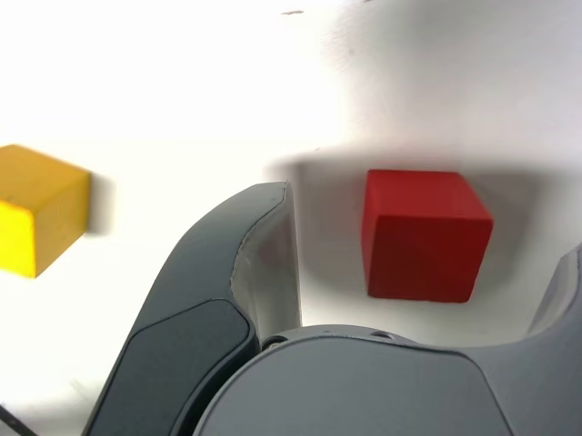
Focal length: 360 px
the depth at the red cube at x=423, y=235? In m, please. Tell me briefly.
From the viewpoint of this photo, the red cube at x=423, y=235 is 0.127 m away.
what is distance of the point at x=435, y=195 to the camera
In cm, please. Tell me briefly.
Measured from the camera, the point at x=435, y=195 is 13.6 cm away.
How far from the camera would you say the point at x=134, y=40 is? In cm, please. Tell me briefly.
The depth of the point at x=134, y=40 is 14.0 cm.
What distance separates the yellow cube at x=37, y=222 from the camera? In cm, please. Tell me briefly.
From the viewpoint of this photo, the yellow cube at x=37, y=222 is 14.5 cm away.
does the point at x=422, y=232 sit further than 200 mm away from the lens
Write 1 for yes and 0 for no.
0
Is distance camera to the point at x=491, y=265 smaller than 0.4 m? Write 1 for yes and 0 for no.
1
